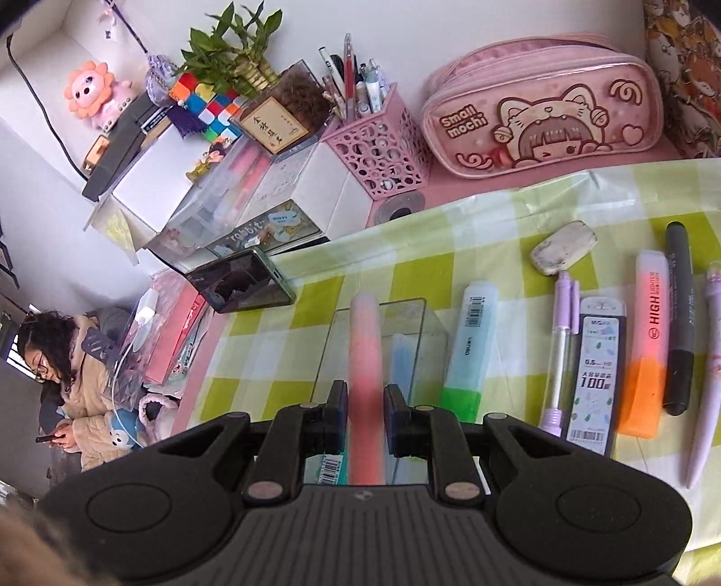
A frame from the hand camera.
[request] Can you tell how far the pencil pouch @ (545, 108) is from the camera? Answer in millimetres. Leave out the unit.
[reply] 194
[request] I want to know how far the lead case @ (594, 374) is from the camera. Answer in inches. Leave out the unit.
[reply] 5.9
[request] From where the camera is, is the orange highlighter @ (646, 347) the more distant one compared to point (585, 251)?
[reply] nope
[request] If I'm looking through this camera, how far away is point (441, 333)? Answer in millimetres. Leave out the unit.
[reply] 227
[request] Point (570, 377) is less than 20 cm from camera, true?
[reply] yep
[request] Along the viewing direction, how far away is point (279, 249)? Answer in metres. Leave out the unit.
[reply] 0.318
